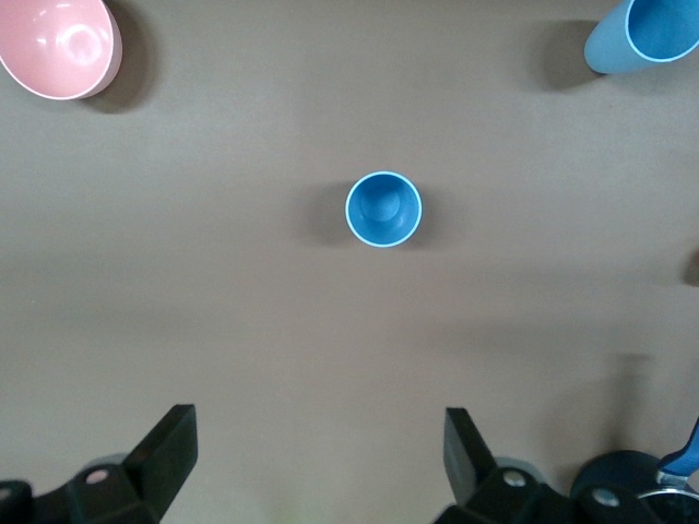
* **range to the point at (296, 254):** 560 mm
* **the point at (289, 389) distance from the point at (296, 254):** 197 mm
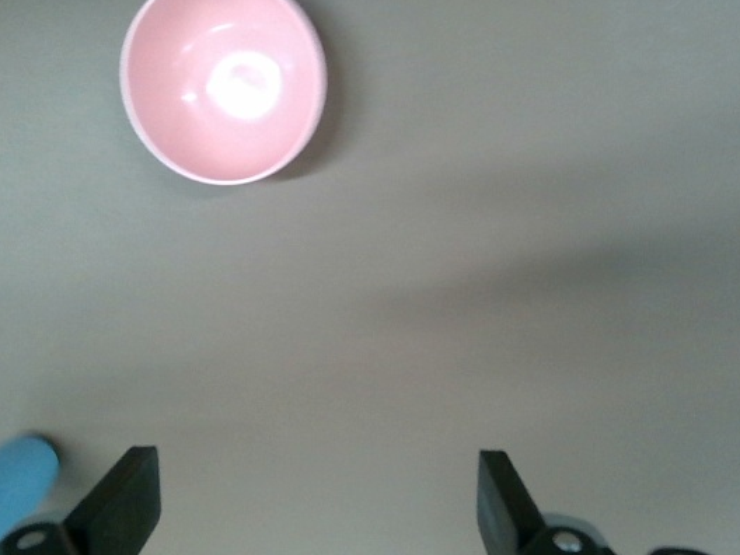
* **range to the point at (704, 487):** 473 mm
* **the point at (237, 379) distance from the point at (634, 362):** 332 mm
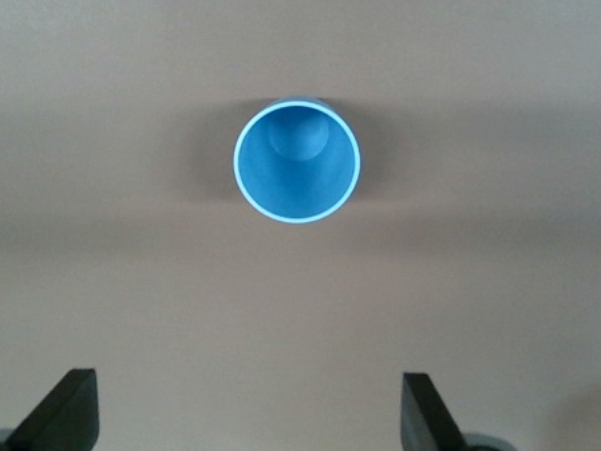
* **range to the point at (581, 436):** 533 mm
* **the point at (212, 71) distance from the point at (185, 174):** 89 mm
